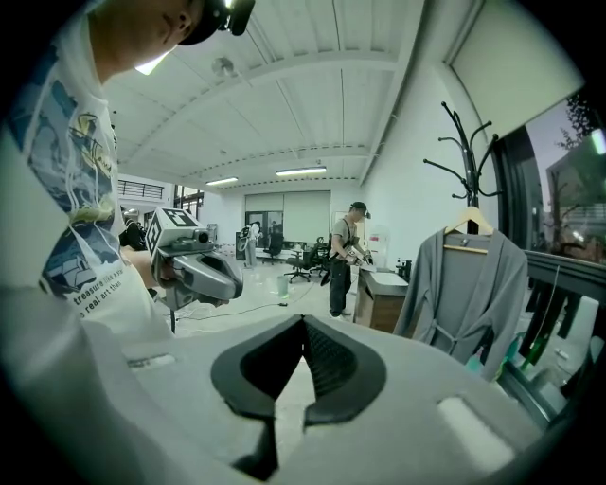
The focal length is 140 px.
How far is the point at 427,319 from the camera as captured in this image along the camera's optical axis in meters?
0.452

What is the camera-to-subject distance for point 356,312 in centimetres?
151.3

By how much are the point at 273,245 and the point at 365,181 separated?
3659 mm

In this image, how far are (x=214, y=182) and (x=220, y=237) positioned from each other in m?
2.136

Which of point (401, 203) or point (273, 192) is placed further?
point (273, 192)

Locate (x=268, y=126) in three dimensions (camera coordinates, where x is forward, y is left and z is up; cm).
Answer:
(200.9, 60.9, 196.7)

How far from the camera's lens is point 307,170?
3.079m

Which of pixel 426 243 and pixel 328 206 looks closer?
pixel 426 243

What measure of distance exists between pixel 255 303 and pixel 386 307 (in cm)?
192.0

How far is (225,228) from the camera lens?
5024mm

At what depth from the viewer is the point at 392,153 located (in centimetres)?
173.7

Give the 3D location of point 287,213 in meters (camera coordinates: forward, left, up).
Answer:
(4.737, 0.568, 0.959)

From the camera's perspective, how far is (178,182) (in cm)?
366.1

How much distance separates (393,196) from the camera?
1.812m

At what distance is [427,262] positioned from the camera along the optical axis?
50.4 cm

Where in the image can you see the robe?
[463, 284]

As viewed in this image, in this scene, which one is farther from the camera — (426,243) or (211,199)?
(211,199)

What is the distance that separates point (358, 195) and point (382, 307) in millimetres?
3996
